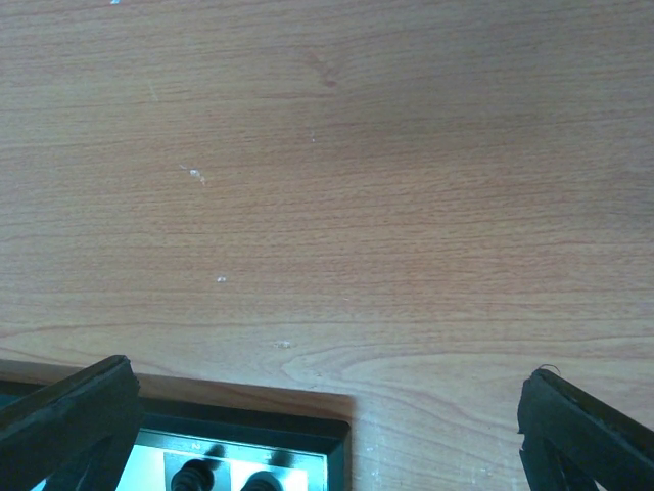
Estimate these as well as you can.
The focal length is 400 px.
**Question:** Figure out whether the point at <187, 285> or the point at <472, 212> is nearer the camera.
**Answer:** The point at <472, 212>.

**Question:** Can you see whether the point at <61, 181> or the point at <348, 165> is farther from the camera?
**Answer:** The point at <61, 181>.

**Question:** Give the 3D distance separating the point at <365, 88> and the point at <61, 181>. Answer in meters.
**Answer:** 0.149m.

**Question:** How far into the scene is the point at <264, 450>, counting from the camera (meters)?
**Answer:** 0.160m.

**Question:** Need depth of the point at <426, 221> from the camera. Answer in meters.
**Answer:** 0.153m.

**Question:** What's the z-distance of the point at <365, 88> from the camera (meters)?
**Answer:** 0.153m.

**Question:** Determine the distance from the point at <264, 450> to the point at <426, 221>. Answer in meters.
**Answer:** 0.111m.

